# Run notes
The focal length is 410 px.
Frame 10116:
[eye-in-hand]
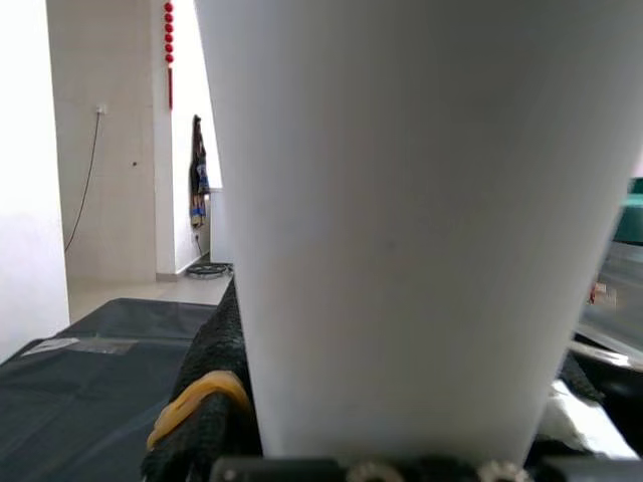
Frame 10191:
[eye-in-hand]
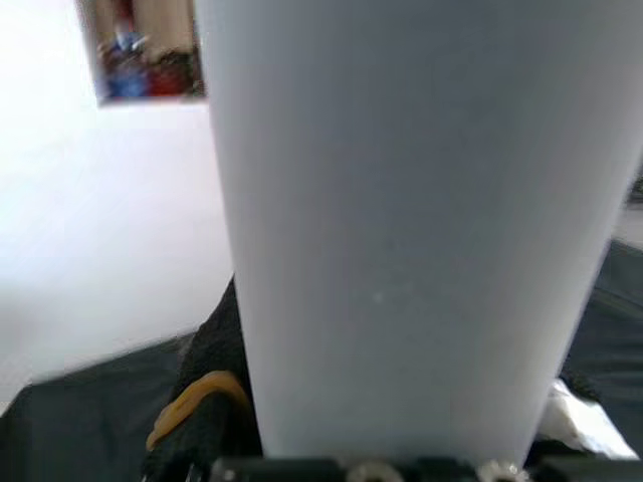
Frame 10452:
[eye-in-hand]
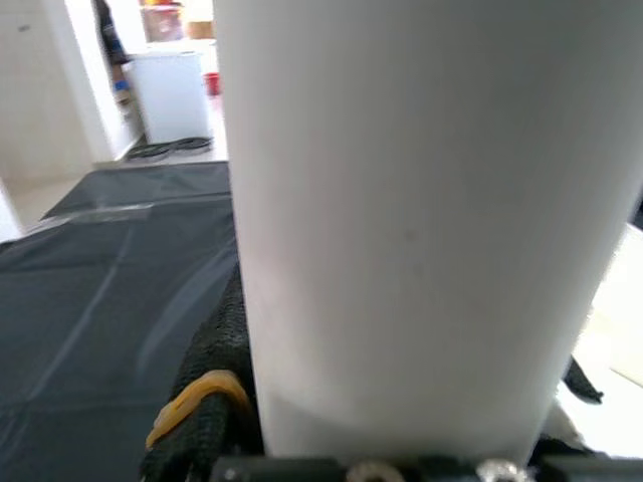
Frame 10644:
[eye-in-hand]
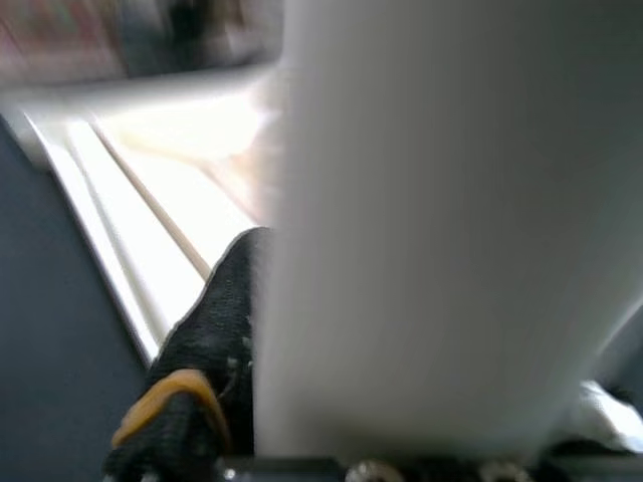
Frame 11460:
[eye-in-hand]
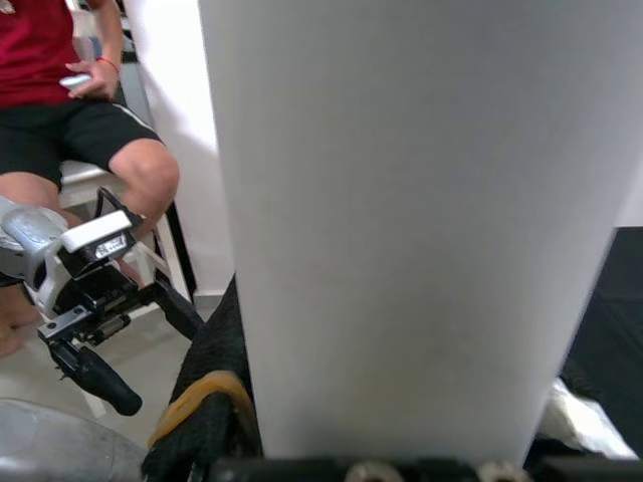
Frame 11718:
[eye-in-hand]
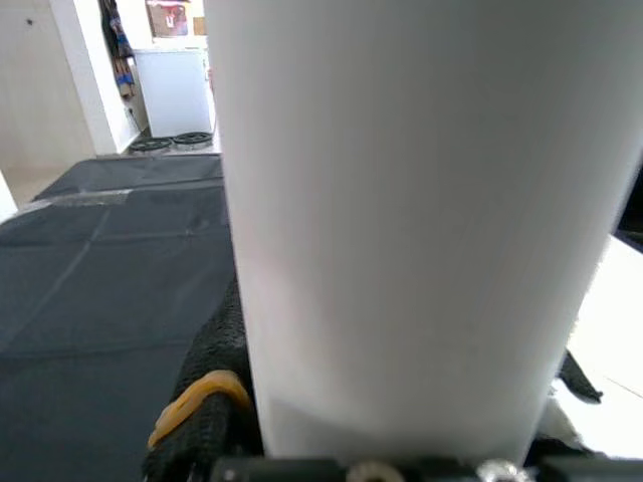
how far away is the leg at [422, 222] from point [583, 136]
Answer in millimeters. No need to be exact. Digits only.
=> 19
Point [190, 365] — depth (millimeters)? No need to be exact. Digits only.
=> 67
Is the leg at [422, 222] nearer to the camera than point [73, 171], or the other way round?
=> leg at [422, 222]
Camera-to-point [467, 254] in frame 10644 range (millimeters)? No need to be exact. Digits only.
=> 48
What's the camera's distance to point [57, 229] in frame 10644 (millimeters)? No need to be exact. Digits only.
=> 320
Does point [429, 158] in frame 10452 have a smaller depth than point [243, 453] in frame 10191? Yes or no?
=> Yes
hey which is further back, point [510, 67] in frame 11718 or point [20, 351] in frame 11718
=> point [20, 351] in frame 11718
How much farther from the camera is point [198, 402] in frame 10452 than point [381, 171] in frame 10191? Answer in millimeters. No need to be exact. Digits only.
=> 23
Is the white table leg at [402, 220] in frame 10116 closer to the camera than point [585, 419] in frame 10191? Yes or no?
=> Yes
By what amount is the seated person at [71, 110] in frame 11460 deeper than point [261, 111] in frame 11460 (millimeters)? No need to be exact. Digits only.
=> 936
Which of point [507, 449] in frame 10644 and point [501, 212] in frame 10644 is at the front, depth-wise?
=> point [501, 212] in frame 10644
